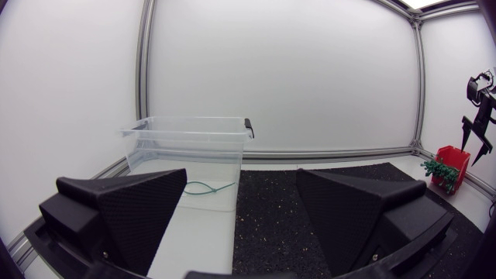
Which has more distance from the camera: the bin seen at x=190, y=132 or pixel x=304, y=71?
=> pixel x=304, y=71
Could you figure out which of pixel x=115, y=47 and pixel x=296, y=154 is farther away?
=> pixel x=296, y=154
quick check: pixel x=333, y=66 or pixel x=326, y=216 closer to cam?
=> pixel x=326, y=216
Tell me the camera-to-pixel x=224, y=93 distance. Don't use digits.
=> sixty centimetres
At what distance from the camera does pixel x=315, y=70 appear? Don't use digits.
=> fifty-seven centimetres
